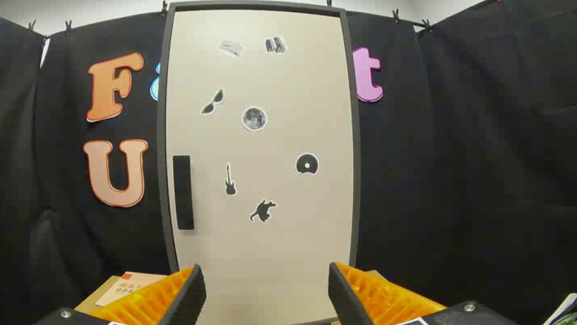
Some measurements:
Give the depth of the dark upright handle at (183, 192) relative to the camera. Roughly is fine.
45 centimeters
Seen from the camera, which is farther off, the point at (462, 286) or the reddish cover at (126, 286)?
The point at (462, 286)
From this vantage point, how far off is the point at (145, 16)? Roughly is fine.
97 centimeters
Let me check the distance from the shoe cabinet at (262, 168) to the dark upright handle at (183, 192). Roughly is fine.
15 centimeters
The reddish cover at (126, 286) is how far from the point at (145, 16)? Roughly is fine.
133 centimeters
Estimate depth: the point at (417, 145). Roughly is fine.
115 centimeters
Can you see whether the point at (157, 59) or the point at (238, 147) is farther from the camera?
The point at (157, 59)
